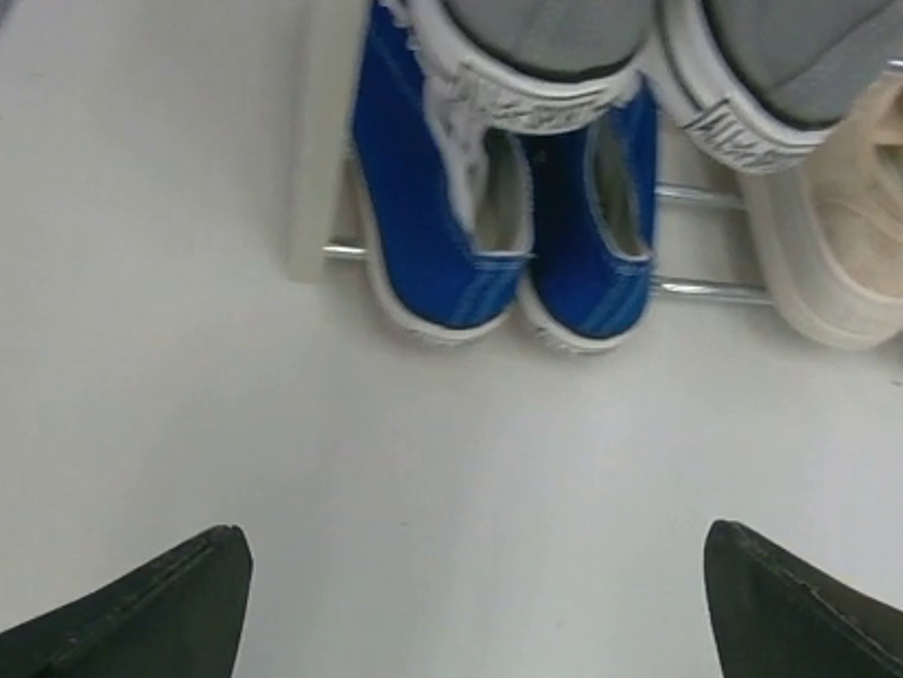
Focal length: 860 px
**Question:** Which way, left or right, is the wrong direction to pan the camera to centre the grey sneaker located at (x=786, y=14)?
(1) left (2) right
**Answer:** (1)

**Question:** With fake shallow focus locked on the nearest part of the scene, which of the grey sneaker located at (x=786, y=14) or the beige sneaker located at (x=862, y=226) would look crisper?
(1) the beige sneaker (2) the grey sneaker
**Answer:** (2)

